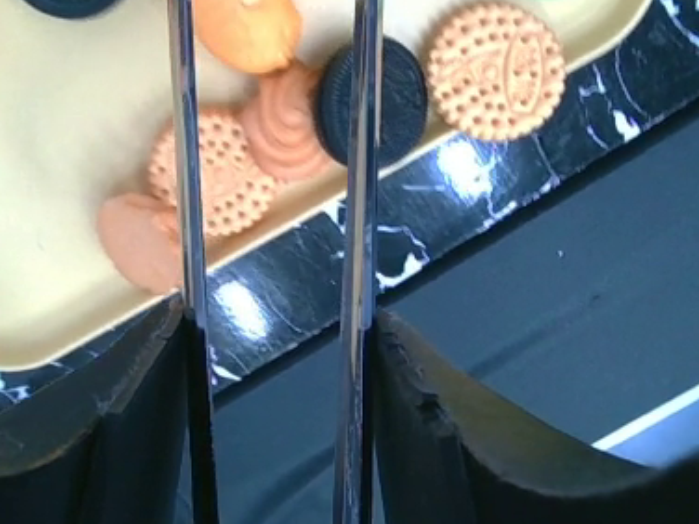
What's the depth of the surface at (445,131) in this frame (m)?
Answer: Its depth is about 0.268 m.
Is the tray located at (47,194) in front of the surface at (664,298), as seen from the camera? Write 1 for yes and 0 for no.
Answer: 1
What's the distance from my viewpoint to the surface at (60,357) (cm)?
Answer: The depth is 29.7 cm.
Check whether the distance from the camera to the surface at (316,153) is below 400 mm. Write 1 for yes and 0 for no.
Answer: 1
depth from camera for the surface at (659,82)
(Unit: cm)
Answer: Close to 29.0 cm.
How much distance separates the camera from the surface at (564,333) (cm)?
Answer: It's roughly 32.9 cm from the lens.
